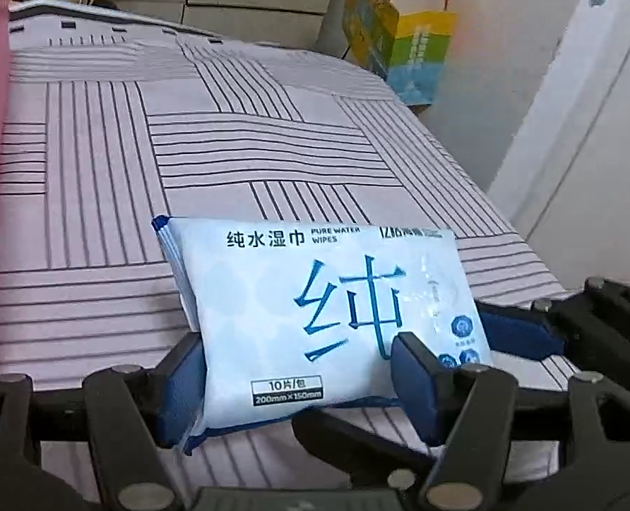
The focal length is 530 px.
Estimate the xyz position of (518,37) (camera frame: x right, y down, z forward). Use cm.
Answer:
(30.4, -31.7, 69.0)

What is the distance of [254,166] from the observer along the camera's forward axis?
349 millimetres

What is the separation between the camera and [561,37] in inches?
24.56

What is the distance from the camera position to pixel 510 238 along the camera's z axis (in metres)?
0.39

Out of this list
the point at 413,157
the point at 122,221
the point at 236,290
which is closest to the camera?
the point at 236,290

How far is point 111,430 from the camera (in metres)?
0.08

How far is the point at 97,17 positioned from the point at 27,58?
0.483 feet

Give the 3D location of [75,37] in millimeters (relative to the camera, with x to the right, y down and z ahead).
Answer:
(-226, -204, 430)

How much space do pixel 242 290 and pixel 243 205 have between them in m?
0.16

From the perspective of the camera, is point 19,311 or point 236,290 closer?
point 236,290

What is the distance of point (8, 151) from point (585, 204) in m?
0.91

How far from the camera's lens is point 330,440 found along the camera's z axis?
14.9 cm

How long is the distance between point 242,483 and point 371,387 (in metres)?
0.07

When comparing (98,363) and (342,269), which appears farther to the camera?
(98,363)

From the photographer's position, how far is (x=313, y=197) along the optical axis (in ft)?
1.13

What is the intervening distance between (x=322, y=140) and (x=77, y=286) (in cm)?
23.2

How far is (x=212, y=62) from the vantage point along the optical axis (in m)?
0.46

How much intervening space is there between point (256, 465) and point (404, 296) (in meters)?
0.09

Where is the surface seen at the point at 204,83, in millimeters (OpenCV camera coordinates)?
(-90, -140, 408)

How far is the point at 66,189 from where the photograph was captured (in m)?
0.28

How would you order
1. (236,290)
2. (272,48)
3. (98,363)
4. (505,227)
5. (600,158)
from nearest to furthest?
1. (236,290)
2. (98,363)
3. (505,227)
4. (272,48)
5. (600,158)

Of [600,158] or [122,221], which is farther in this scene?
[600,158]

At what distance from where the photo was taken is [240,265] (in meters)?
0.16
